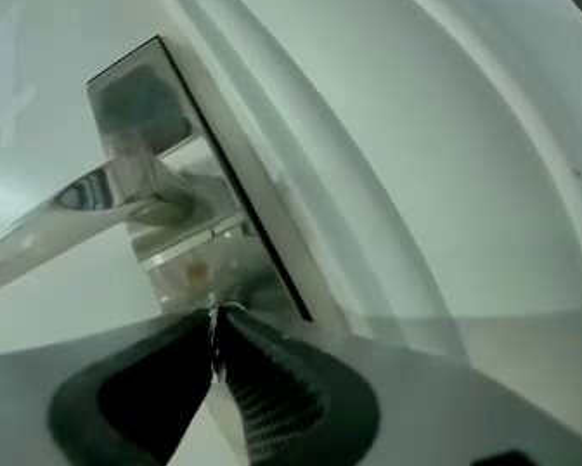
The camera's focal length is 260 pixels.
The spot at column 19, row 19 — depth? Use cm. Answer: 15 cm
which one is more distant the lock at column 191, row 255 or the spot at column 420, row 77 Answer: the lock at column 191, row 255
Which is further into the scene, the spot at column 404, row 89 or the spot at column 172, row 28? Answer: the spot at column 172, row 28
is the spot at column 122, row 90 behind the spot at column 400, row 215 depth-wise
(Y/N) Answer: Y
